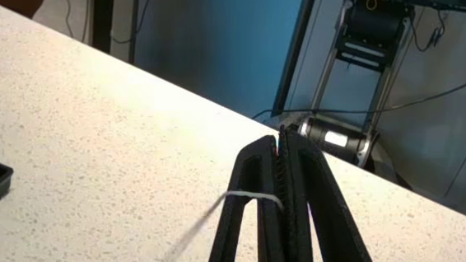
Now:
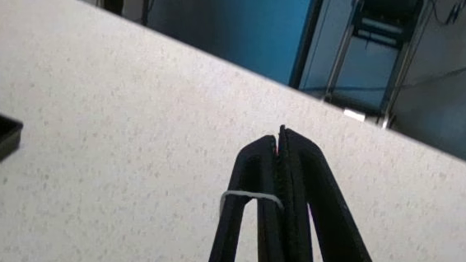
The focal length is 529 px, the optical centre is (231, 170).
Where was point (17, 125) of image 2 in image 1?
[8, 171]
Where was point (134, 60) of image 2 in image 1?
[120, 100]
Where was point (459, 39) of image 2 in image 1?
[440, 61]
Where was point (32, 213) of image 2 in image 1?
[21, 258]
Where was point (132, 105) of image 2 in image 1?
[117, 146]
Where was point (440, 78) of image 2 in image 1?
[422, 99]
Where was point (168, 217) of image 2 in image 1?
[150, 261]
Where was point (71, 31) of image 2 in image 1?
[60, 70]
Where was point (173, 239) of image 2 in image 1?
out of view
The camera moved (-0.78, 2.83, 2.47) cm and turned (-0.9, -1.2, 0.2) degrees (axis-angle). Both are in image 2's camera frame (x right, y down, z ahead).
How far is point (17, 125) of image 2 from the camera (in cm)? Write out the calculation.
Same point in image 1: (8, 171)
Lens distortion: small
With the camera's turn undone = (8, 171) rotated by (0.9, 1.2, -0.2) degrees = (21, 163)
Parallax in y = 163 − 125 = 38 px
Pixels from centre = 163 − 170 = -7 px
Depth = (focal length × move down − pixels from centre × move ahead) / parallax = (529 × 2.83 − (-7) × 2.47) / 38 = (1497.07 − (-17.29)) / 38 = 1514.36 / 38 = 39.9 cm
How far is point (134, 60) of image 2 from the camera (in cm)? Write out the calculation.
Same point in image 1: (120, 100)
Lens distortion: small
With the camera's turn undone = (120, 100) rotated by (0.9, 1.2, -0.2) degrees = (131, 92)
Parallax in y = 92 − 60 = 32 px
Pixels from centre = 92 − 170 = -78 px
Depth = (focal length × move down − pixels from centre × move ahead) / parallax = (529 × 2.83 − (-78) × 2.47) / 32 = (1497.07 − (-192.66)) / 32 = 1689.73 / 32 = 52.8 cm
